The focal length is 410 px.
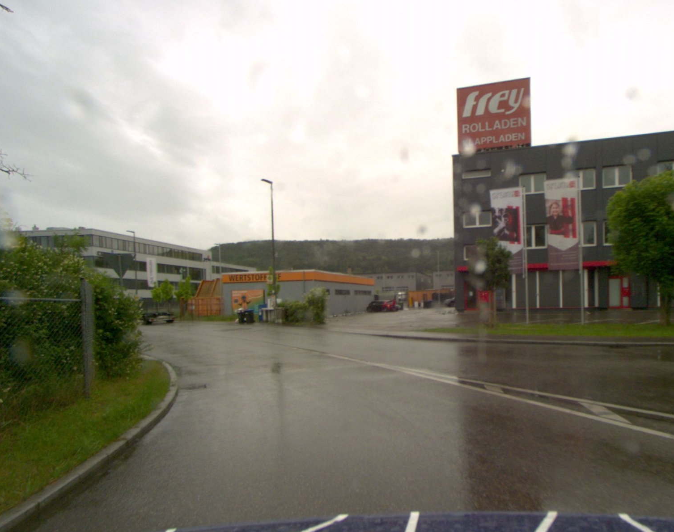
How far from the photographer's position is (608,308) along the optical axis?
83.8 ft

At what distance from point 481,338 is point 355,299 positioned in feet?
123

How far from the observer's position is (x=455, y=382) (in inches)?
304

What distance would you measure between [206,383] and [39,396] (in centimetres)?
372

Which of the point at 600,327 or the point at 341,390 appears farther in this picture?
the point at 600,327

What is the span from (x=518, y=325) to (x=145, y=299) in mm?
49201

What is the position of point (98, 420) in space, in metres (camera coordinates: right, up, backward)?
(-3.47, -2.36, -6.74)

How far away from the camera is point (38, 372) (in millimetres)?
7049

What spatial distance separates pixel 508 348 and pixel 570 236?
7925 millimetres

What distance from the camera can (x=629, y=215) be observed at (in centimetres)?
1386

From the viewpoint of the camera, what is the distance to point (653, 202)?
13299 millimetres

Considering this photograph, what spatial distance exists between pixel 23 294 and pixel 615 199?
59.3ft

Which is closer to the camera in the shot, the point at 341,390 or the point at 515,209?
the point at 341,390

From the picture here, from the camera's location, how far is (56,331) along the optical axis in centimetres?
908

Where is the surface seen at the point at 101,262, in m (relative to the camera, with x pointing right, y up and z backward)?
(-6.56, 0.00, -13.49)

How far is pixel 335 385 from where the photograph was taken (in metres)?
8.48

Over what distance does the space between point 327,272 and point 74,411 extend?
121ft

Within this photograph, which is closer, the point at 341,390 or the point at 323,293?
the point at 341,390

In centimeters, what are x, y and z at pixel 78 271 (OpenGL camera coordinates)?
(-601, -22, -1130)

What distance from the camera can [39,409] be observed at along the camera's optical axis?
6.59 meters

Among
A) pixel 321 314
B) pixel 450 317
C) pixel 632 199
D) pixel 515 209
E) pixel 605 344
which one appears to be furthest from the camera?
pixel 321 314

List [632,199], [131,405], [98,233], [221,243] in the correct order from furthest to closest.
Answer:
1. [98,233]
2. [221,243]
3. [632,199]
4. [131,405]

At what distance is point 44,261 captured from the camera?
9053 mm
